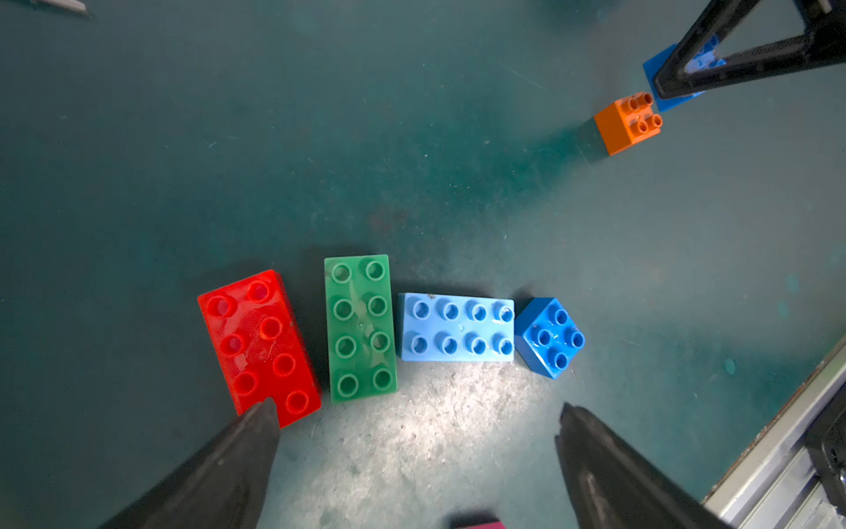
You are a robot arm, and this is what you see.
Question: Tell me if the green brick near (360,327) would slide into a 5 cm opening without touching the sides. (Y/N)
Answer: Y

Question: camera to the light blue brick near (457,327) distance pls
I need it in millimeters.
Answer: 153 mm.

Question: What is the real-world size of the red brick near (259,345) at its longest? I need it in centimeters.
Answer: Around 6.2 cm long.

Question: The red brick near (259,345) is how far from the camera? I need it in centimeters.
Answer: About 12.9 cm from the camera.

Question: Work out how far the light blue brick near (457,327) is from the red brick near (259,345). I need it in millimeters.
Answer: Looks like 93 mm.

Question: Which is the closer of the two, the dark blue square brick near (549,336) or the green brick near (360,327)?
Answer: Closer: the green brick

